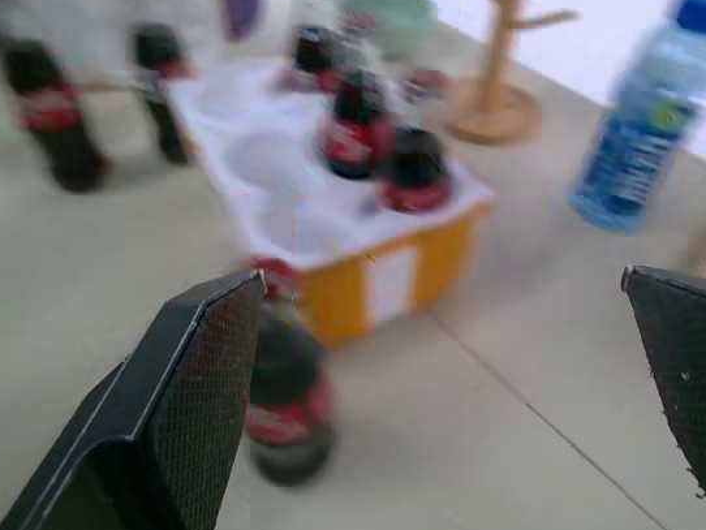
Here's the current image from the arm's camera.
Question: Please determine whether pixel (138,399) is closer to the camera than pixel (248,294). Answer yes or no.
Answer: Yes

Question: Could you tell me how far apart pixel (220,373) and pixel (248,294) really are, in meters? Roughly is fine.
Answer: 0.02

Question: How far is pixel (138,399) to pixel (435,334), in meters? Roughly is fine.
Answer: 0.36

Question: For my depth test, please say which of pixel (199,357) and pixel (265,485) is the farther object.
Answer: pixel (265,485)

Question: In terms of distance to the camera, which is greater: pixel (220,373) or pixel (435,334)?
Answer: pixel (435,334)

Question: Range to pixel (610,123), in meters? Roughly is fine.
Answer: 0.43

